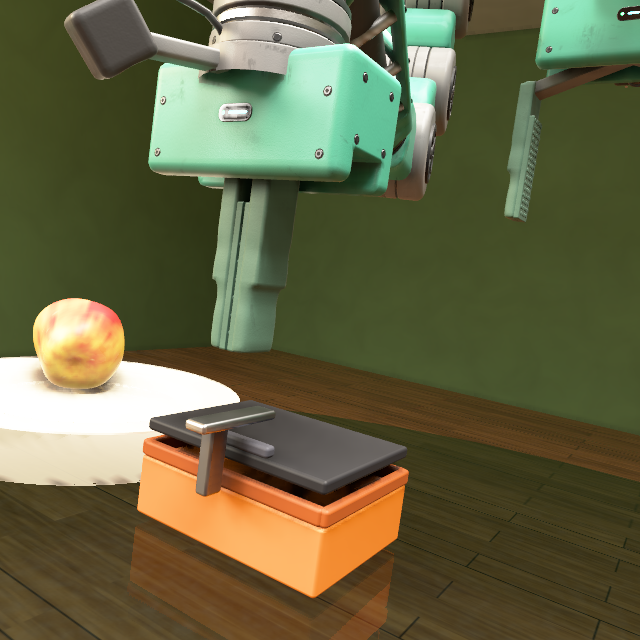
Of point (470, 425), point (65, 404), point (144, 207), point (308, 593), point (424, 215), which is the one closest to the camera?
point (308, 593)

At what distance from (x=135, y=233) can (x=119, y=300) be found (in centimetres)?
57.4

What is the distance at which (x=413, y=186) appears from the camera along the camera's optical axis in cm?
60.2

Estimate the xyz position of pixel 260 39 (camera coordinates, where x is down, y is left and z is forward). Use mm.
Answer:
(-116, 25, 243)

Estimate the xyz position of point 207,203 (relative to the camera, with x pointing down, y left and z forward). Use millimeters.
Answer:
(-1097, 1059, 5524)

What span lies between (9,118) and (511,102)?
383.7cm

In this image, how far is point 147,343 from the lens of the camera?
17.020ft

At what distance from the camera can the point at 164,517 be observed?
323 millimetres

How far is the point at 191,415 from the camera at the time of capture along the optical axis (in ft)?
1.133

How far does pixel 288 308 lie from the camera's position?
242.61 inches

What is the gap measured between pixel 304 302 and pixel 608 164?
9.875 feet

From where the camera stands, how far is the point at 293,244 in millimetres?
6128

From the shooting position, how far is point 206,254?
18.437 feet

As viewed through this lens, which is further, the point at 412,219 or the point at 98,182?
the point at 412,219

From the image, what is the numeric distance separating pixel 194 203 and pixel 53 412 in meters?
5.108

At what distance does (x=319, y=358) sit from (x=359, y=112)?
573.5 centimetres

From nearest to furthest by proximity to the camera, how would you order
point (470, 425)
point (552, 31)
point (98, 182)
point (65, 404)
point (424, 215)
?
point (552, 31)
point (65, 404)
point (470, 425)
point (98, 182)
point (424, 215)

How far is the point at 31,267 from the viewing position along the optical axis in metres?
4.187

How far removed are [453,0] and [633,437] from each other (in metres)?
4.339

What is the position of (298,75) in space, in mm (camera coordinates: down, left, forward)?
(-99, 9, 238)

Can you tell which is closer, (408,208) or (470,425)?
(470,425)

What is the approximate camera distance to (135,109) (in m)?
4.700
